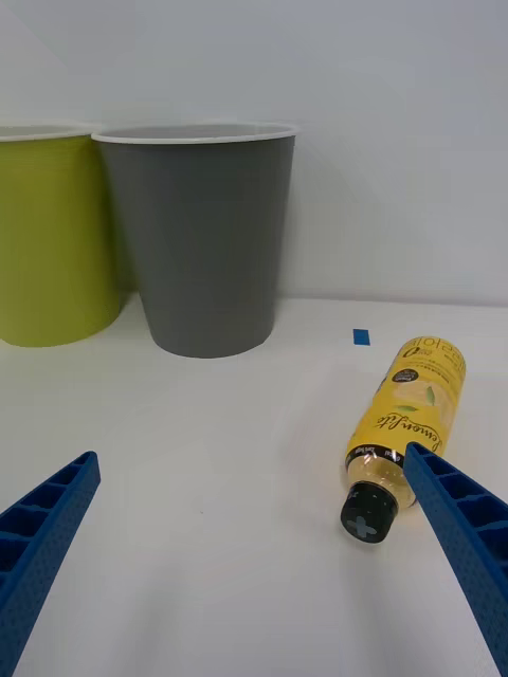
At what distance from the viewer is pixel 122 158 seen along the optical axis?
0.356 meters

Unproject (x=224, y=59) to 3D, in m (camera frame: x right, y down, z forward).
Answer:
(-0.028, -0.320, 0.466)

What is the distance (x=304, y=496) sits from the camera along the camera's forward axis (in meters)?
0.313

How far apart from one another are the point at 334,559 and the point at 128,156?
349 millimetres

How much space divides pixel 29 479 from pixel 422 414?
12.07 inches

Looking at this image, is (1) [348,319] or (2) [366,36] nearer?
(2) [366,36]

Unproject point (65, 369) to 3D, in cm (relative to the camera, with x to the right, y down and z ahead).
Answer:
(-20.3, 3.1, 45.5)

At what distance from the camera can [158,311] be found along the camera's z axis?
1.491ft

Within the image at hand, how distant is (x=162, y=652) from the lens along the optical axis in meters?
0.226

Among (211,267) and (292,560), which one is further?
(211,267)

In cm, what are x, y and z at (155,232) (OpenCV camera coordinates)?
(-8.8, -10.3, 38.9)

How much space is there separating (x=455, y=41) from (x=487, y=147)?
0.117m

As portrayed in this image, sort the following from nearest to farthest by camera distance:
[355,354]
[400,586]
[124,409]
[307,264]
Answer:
[400,586] → [124,409] → [355,354] → [307,264]

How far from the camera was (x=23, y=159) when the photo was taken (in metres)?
0.367

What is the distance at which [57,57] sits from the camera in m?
0.486

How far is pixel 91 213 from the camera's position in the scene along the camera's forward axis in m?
0.443

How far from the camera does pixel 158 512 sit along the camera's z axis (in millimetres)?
301

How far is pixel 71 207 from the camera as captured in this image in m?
0.417

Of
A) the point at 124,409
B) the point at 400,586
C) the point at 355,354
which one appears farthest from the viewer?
the point at 355,354

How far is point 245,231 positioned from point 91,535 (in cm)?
28.6

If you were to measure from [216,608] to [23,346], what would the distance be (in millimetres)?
382

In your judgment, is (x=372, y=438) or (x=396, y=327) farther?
(x=396, y=327)

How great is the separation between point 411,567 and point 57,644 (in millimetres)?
215
